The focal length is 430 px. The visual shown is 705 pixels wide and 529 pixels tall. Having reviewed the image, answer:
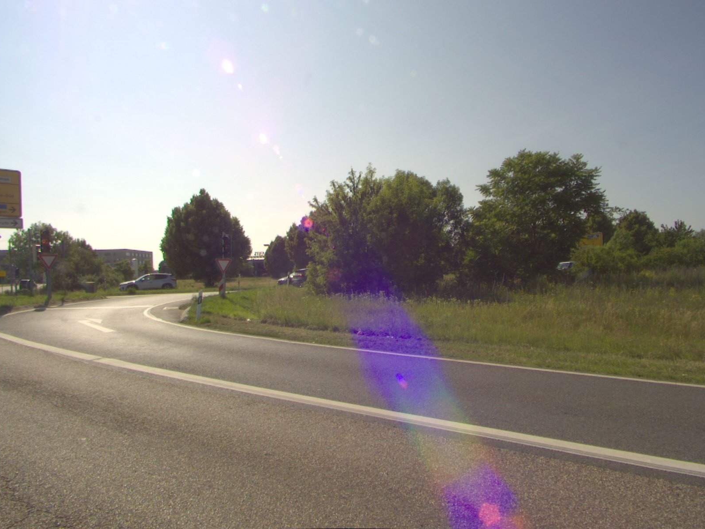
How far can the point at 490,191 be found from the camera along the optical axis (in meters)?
33.8

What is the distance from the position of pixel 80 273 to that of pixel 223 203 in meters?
32.0

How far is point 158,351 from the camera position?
8.70 metres

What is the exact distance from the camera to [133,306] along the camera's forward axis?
19.2 meters

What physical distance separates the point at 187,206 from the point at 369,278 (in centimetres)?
3166

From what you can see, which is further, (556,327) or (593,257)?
(593,257)

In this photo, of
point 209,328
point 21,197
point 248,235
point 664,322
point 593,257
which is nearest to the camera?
point 664,322

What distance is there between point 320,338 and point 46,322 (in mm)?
9592

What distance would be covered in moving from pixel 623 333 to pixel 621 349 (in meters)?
1.71

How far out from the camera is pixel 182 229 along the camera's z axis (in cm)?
4625

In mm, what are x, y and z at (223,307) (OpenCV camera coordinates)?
(-5296, 1703, 17715)

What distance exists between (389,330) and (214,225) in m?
38.3

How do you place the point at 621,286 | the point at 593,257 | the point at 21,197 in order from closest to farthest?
the point at 21,197, the point at 621,286, the point at 593,257

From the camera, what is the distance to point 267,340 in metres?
10.0

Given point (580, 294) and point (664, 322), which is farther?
point (580, 294)

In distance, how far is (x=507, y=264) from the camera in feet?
91.6

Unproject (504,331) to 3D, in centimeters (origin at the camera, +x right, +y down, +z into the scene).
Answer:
(368, 156, 1047)

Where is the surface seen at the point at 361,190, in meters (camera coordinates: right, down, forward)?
(0.54, -4.25, 25.91)

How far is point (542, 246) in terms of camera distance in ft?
100

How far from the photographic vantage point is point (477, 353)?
8560mm

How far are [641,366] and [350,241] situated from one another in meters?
17.0

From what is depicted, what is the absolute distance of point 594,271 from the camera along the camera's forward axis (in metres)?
36.8

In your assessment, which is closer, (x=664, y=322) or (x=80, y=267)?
(x=664, y=322)
